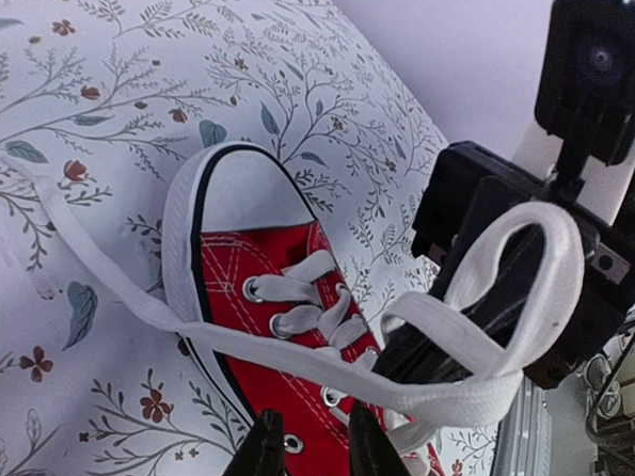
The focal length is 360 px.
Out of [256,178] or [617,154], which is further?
[256,178]

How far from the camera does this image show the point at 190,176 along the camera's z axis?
0.140 metres

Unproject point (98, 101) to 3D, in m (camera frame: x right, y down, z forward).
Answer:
(-0.118, -0.073, 0.163)

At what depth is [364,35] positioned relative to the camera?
56.7cm

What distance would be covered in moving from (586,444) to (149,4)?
0.964m

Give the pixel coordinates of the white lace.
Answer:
[138,303]

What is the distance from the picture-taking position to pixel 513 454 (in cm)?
29.9

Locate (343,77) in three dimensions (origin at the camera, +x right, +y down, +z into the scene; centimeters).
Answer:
(2.9, -18.4, 39.0)

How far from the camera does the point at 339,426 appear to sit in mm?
120

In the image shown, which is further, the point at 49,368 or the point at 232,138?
the point at 232,138

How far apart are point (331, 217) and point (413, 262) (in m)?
0.097

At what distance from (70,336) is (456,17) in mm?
639

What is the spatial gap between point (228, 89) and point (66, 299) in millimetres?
184

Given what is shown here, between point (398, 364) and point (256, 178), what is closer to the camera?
point (398, 364)

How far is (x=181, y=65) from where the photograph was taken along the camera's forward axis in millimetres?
219

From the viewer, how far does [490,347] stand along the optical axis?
2.60 inches

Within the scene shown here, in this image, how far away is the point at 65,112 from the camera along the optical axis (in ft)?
0.480

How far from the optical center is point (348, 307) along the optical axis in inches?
6.06
